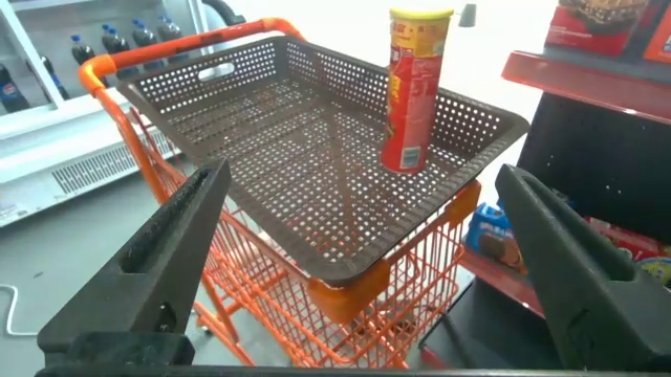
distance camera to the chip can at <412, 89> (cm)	38.8
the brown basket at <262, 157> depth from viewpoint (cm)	51.1
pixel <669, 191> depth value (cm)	60.4
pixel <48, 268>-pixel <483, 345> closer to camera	pixel <483, 345>
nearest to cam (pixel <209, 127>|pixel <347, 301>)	pixel <347, 301>
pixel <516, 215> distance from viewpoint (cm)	11.5
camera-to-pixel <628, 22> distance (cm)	44.4
